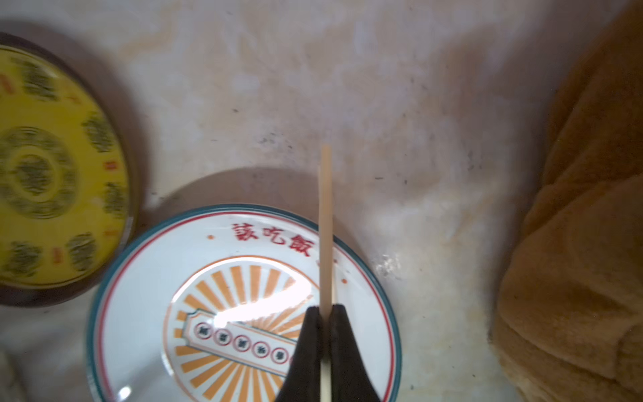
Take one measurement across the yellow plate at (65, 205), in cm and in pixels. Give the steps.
Real span: about 13.1 cm
Edge pixels: (67, 68), (67, 285)
Apparent span = 285 - 68 = 217 px
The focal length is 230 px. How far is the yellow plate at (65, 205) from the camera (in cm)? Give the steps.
Distance from the camera = focal length * real span / apparent span = 230 * 13.1 / 217 = 13.9 cm
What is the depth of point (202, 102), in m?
0.148
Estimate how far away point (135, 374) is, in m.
0.164
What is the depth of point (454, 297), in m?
0.168
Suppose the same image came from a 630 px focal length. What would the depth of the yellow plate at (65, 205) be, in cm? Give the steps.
Distance from the camera = focal length * real span / apparent span = 630 * 13.1 / 217 = 38.0 cm
